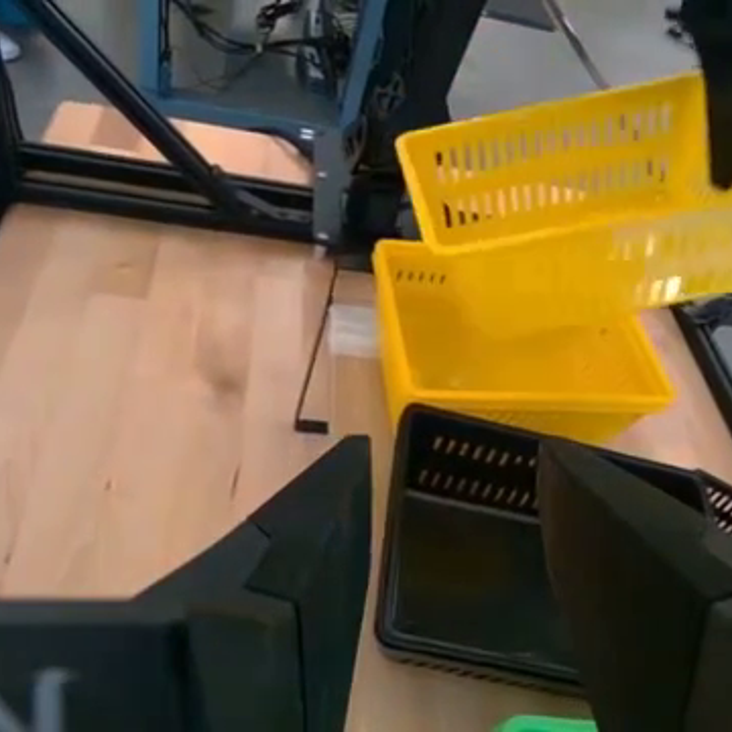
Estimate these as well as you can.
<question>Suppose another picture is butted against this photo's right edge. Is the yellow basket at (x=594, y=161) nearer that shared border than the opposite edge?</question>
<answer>yes</answer>
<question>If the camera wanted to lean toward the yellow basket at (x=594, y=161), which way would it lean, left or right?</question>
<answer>right</answer>
